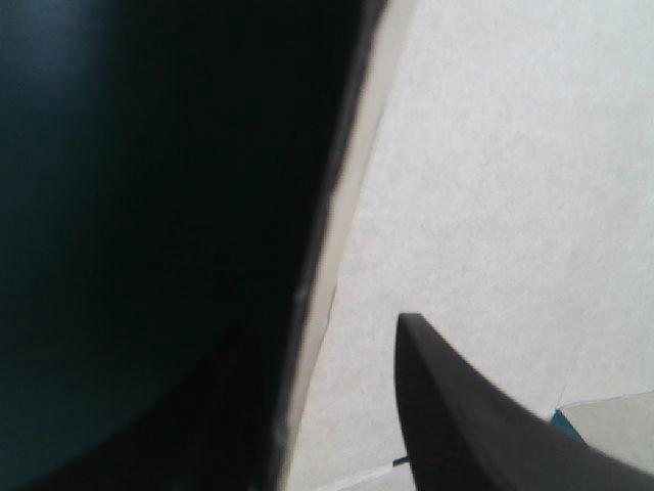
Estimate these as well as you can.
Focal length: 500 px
Along the optical axis, what's the offset from pixel (472, 457) to pixel (226, 51) (mm)? No need to be exact.

50 mm more distance.

How far apart are pixel (474, 292) and the point at pixel (511, 153) in real space, point to point (mm)? No need to be exact.

Best guess: 59 mm.

What is the distance between the camera and pixel (231, 50) (mm)? No need to be exact.

It's about 115 mm away.

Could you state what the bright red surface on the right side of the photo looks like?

That surface is pale greyish-white, not red.

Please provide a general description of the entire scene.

A large, very dark area with a blurred, slanting edge fills the left side of the photo, while a pale, lightly textured surface occupies most of the right. A dark, pointed shape, probably part of a gripper, rises from the bottom edge. Small touches of blue-green are visible near the lower right.

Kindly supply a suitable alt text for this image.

Close view of a pale, textured surface beside a large dark form, with a dark pointed shape at the bottom.

